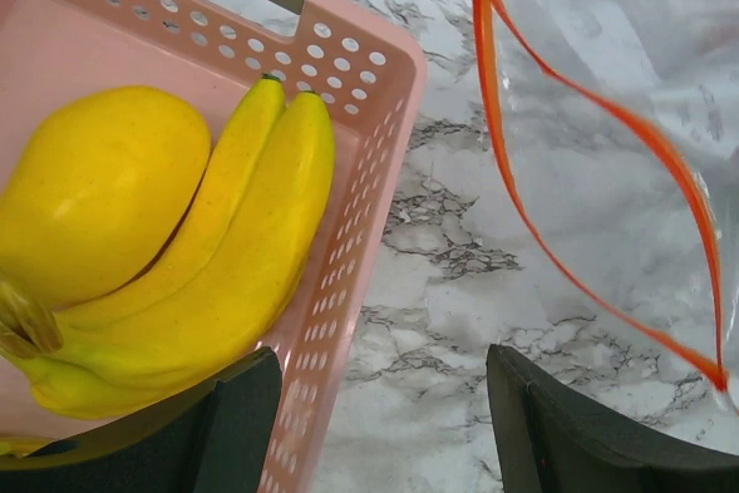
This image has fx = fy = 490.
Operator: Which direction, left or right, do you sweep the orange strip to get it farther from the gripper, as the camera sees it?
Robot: Right.
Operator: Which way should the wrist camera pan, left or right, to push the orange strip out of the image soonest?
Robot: Left.
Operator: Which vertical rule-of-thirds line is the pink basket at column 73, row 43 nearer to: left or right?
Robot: Left.
